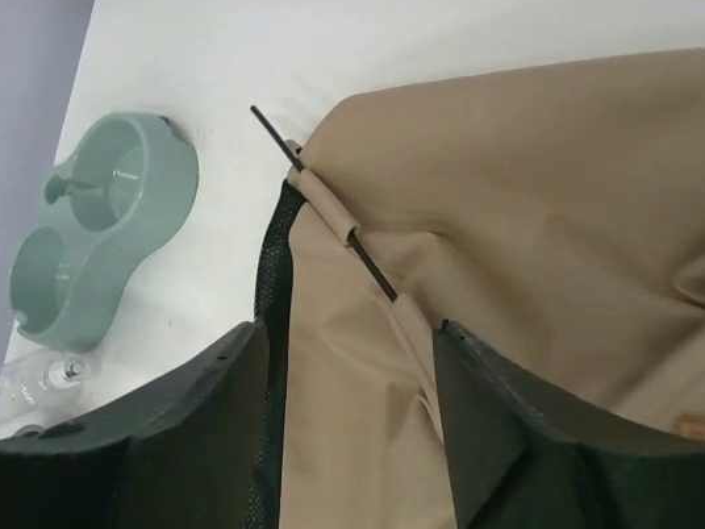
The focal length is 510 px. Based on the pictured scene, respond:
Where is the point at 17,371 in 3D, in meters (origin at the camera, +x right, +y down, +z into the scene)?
(-0.387, 0.124, 0.587)

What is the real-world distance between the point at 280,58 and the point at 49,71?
0.420 metres

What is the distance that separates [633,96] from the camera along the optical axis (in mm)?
245

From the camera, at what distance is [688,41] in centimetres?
33.1

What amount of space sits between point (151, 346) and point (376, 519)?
307mm

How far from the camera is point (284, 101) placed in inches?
19.48

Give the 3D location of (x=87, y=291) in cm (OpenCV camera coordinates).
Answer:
(-28.3, 2.9, 54.6)

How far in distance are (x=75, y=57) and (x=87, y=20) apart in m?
0.057

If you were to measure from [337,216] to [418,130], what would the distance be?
8.0cm

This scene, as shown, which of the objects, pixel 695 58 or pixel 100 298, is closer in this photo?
pixel 695 58

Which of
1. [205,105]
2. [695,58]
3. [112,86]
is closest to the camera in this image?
[695,58]

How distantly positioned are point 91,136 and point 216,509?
563 millimetres

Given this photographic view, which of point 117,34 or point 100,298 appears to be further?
point 117,34

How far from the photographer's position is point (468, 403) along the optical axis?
109 millimetres

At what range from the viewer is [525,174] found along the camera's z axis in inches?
12.32

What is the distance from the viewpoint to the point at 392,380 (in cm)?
38.1

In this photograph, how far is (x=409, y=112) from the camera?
0.339 m

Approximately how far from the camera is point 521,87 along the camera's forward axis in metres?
0.280

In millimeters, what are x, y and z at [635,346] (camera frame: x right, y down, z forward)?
(149, 43, 266)

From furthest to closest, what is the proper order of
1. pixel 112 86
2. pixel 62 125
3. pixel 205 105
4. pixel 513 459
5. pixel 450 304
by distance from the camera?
pixel 62 125, pixel 112 86, pixel 205 105, pixel 450 304, pixel 513 459

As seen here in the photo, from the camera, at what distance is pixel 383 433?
0.384 m

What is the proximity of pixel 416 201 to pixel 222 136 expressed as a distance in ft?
0.848

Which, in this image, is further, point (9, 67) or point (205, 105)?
point (9, 67)
